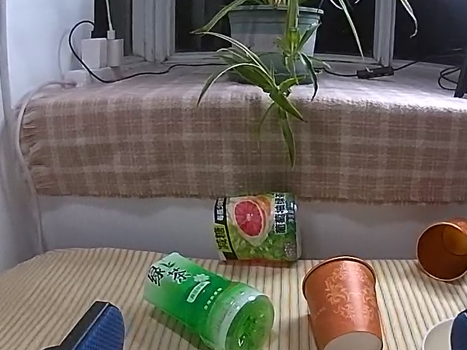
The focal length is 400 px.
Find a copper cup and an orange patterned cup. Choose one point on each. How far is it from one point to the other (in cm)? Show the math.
Copper cup: at (444, 250), depth ≈ 45.1 cm
Orange patterned cup: at (344, 311), depth ≈ 30.9 cm
Gap across the image ≈ 14.8 cm
Depth gap = 45.1 - 30.9 = 14.2 cm
Straight-line distance = √(gap across the image² + depth gap²) = √(14.8² + 14.2²) = 20.5 cm
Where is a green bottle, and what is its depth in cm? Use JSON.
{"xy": [212, 305], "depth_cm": 30.8}
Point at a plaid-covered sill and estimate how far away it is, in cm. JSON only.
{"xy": [315, 150], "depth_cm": 47.6}
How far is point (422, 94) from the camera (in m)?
0.529
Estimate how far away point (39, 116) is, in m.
0.445
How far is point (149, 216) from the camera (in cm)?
50.4
